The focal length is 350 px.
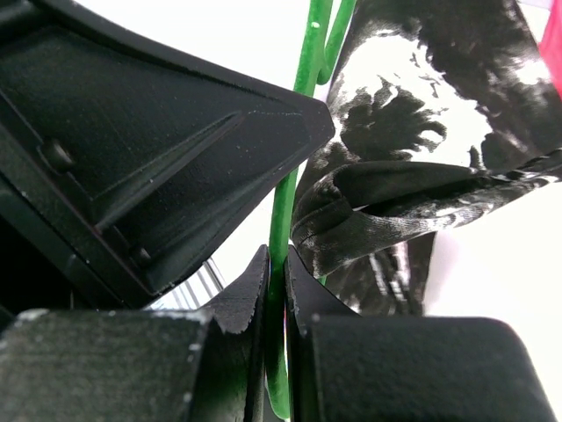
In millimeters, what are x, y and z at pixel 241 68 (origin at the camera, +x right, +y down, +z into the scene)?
(-65, -225, 543)

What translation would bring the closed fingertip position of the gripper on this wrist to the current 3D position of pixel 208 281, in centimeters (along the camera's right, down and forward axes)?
(-12.9, 10.9, 46.5)

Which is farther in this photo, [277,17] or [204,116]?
[277,17]

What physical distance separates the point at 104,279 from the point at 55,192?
0.81 inches

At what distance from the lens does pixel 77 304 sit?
0.08 m

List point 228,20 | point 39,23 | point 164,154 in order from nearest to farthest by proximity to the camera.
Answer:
point 39,23, point 164,154, point 228,20

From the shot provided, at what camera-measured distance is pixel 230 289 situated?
0.10 m

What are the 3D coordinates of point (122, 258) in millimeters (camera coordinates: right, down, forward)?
(-37, 11, 79)

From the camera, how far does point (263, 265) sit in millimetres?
119

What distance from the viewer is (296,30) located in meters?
0.55

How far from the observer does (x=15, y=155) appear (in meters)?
0.06

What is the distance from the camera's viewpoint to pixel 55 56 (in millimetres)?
65

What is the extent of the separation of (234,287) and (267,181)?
3.2cm

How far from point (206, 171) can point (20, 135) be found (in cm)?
3.9

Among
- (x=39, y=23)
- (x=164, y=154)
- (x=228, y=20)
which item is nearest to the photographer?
(x=39, y=23)

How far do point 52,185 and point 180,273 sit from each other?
3.5 centimetres

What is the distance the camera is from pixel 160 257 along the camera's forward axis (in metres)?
0.09

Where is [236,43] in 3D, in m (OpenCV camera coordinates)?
(-0.069, -0.253, 0.519)

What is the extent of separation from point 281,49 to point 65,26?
1.803ft

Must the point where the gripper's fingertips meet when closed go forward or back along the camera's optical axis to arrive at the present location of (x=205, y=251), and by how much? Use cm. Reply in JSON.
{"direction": "back", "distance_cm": 5.8}

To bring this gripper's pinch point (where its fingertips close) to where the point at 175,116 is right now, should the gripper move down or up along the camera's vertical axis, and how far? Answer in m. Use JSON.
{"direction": "up", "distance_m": 0.040}

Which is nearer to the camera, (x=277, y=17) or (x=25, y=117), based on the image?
(x=25, y=117)

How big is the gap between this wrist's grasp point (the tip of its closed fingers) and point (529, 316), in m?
0.38

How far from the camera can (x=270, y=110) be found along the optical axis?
0.319ft

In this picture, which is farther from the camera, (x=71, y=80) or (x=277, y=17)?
(x=277, y=17)

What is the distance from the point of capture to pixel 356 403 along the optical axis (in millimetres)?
32
